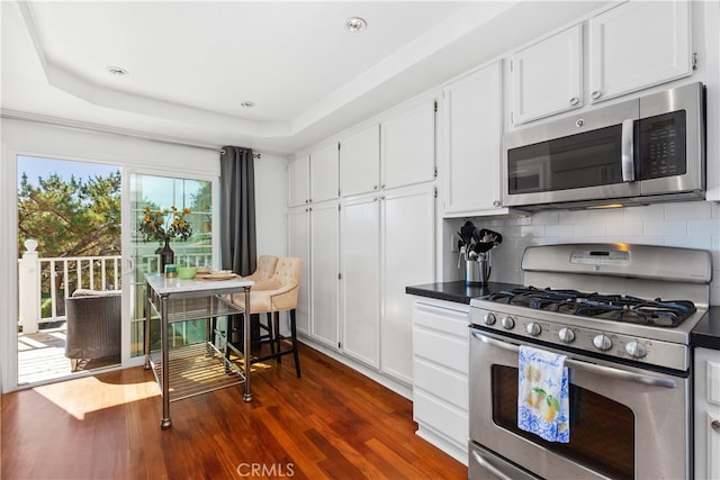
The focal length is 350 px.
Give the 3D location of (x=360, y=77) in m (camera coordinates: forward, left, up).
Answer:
(2.62, 0.00, 1.24)

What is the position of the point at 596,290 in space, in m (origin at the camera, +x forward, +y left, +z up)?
(1.90, -1.30, -0.28)

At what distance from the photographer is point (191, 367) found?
335 cm

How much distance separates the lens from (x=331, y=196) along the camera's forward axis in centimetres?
357

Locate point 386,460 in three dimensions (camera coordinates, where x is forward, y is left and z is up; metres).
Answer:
(1.98, -0.15, -1.26)

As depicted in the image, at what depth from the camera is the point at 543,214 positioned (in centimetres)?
220

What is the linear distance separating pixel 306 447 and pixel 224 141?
3.13 m

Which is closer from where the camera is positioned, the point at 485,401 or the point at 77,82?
the point at 485,401

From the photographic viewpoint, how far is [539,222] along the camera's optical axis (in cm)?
222

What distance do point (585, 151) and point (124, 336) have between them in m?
4.11

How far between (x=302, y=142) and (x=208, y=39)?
5.62 feet

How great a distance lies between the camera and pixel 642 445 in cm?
124

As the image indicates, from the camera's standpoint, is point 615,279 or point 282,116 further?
point 282,116

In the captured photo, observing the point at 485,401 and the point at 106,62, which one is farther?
the point at 106,62

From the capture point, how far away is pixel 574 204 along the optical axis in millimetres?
1799

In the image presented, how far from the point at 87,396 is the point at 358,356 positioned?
7.38ft

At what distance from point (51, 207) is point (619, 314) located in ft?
19.7

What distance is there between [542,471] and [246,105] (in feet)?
11.1

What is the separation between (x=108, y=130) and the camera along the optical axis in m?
3.32

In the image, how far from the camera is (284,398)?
272 cm

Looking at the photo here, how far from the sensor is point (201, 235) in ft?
12.9

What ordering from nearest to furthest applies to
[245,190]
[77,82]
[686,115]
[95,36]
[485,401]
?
1. [686,115]
2. [485,401]
3. [95,36]
4. [77,82]
5. [245,190]

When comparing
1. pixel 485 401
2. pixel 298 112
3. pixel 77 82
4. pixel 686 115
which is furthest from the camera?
pixel 298 112
